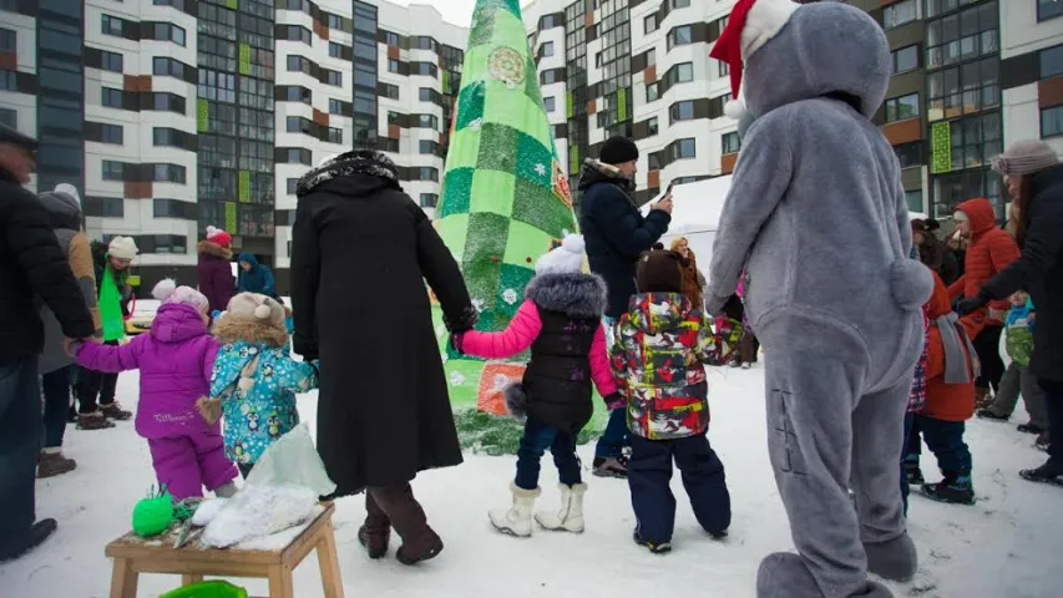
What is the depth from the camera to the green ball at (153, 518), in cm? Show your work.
Edges: (152, 495), (152, 536)
True size across the view ≈ 12.4 cm
Size in the image = 536 − 495 = 41 px
Focal length ≈ 600 px
Distance = focal length × true size / size in the image = 600 × 12.4 / 41 = 181.5 cm
